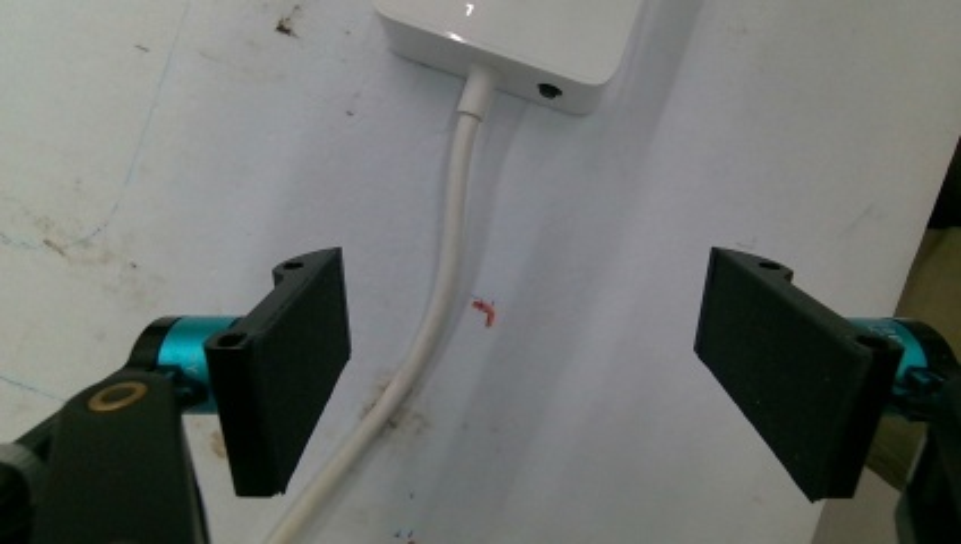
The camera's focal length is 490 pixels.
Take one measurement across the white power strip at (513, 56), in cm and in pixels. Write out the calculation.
Real size ~ 8.2 cm
Endpoints: (402, 56), (622, 56)
Size in the image = 622 - 402 = 220 px
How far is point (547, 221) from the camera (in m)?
0.188
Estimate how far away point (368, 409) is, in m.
0.189
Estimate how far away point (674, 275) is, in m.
0.186
